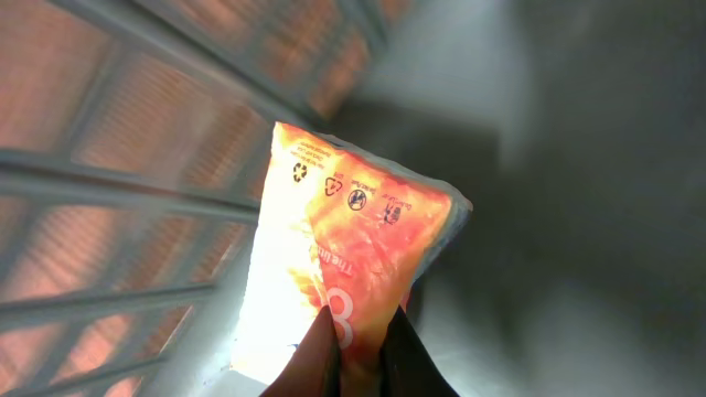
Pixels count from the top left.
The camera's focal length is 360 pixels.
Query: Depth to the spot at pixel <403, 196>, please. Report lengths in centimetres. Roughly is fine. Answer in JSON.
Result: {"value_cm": 8}
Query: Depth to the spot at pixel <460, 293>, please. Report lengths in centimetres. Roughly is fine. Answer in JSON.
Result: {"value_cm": 12}
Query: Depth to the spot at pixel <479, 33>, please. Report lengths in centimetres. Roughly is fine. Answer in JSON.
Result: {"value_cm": 12}
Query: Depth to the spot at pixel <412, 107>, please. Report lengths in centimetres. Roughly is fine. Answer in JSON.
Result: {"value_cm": 13}
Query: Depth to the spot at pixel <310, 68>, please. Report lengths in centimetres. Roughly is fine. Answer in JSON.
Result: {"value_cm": 11}
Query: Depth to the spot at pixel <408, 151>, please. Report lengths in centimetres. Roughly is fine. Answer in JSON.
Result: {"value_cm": 13}
